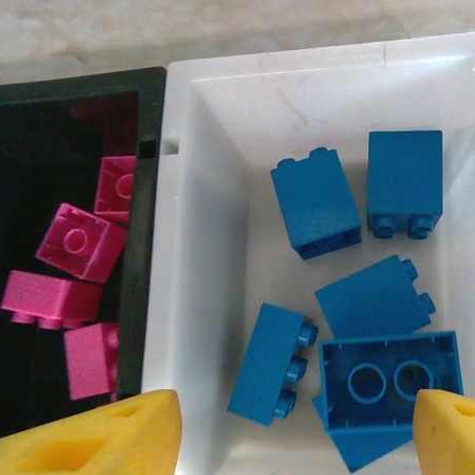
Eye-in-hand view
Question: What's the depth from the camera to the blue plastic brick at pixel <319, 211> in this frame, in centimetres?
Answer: 18.0 centimetres

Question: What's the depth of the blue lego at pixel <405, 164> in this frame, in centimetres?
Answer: 17.8 centimetres

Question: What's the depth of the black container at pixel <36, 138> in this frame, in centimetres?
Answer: 19.5 centimetres

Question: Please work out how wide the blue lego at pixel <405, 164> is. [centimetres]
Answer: 3.1 centimetres

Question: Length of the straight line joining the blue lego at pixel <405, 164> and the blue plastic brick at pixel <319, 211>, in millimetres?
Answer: 42 millimetres

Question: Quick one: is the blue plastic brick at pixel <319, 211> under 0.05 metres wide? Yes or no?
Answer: Yes

